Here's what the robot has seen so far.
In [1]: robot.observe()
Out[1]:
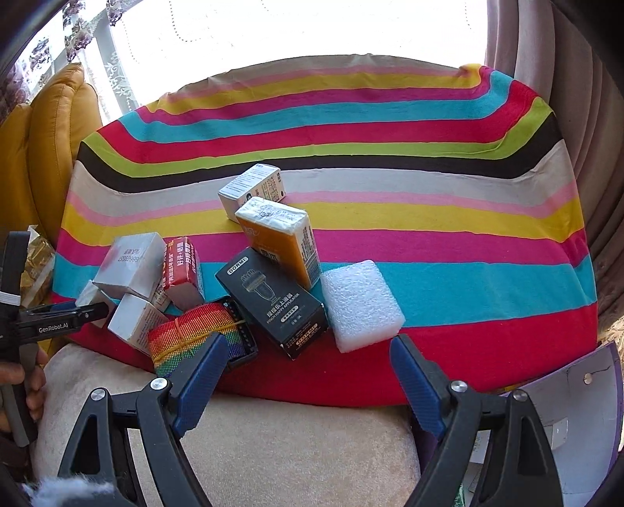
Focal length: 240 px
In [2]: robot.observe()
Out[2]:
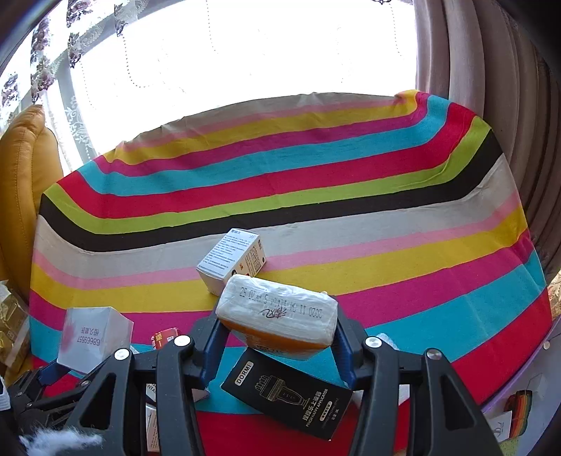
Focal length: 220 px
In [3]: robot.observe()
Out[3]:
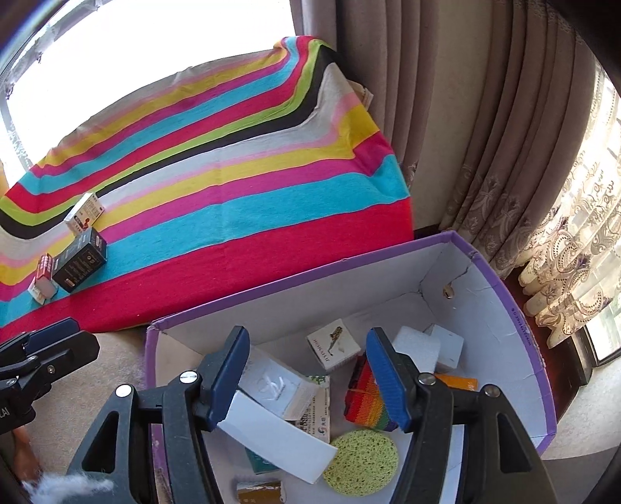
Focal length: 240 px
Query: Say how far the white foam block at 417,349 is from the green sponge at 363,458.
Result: Close to 4.8 inches.
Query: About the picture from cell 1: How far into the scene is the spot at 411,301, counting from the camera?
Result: Its depth is about 7.4 inches.
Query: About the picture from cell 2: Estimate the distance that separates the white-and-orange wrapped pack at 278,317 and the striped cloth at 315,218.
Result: Looks like 9.5 inches.
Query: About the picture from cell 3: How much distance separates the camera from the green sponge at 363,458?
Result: Close to 6.9 inches.
